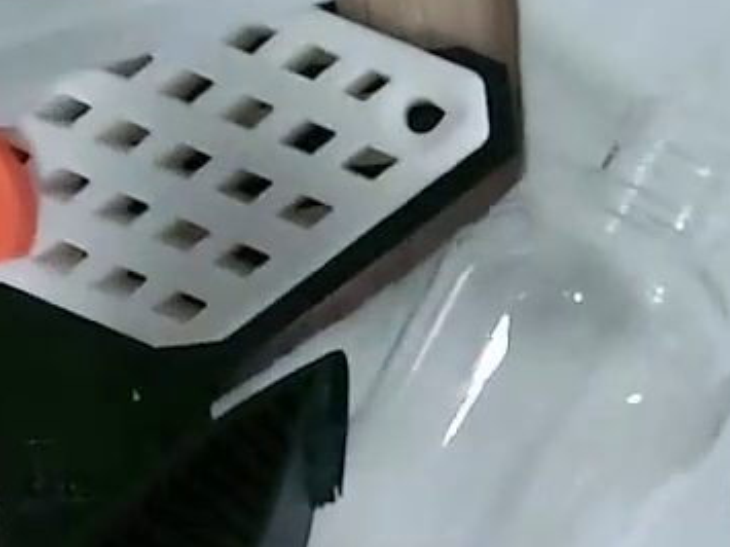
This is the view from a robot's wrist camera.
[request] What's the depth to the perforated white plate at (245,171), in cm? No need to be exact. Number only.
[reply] 14
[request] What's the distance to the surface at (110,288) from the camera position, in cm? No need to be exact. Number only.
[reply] 15
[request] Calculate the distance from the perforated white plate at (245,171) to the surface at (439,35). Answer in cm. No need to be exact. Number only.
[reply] 4
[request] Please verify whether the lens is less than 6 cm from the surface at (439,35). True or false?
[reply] false
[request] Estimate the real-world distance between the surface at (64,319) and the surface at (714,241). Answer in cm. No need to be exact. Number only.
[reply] 11
